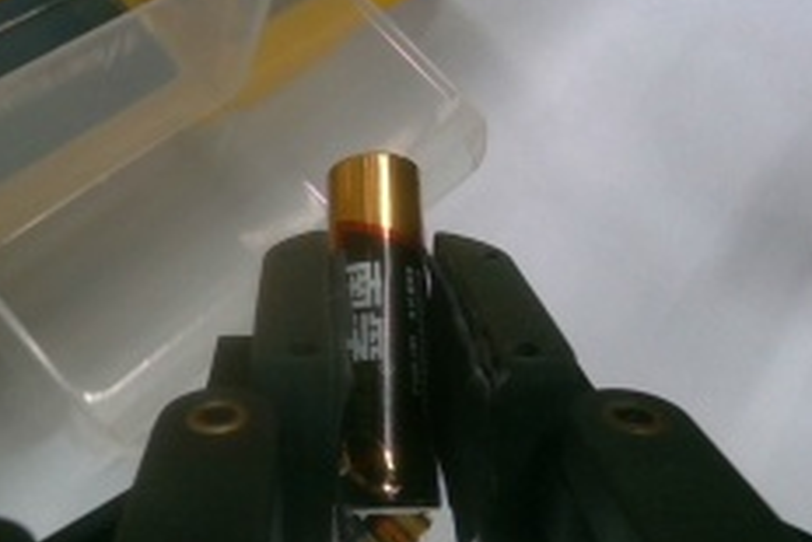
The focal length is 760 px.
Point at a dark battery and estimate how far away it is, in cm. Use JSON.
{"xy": [386, 484], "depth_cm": 8.4}
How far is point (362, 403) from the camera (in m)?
0.09
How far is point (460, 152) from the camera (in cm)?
18.4
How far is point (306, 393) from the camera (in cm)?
7.5
